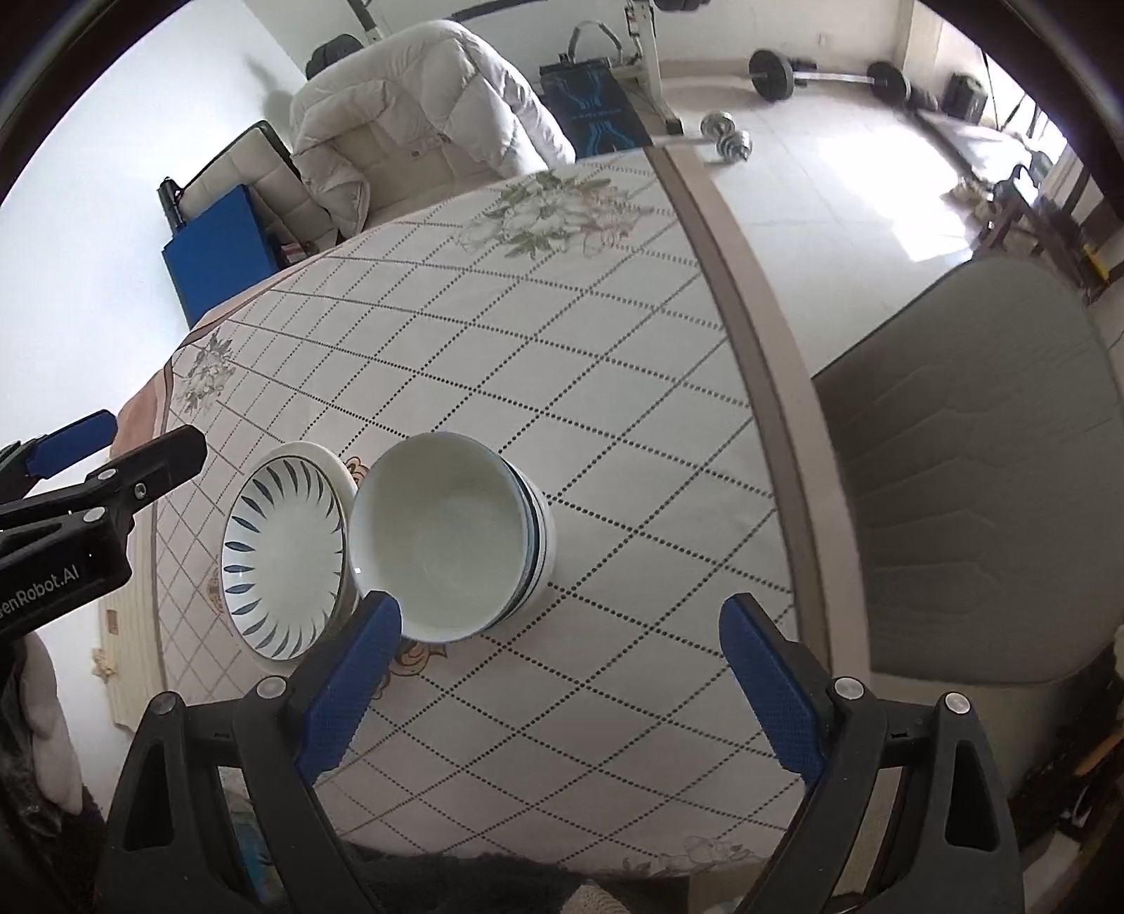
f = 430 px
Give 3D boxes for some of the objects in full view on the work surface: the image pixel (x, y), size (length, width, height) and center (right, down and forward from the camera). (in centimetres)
white bowl: [440, 524]; [11.6, 11.2, 9.4]; [-6.0, 5.5, 26.6] cm

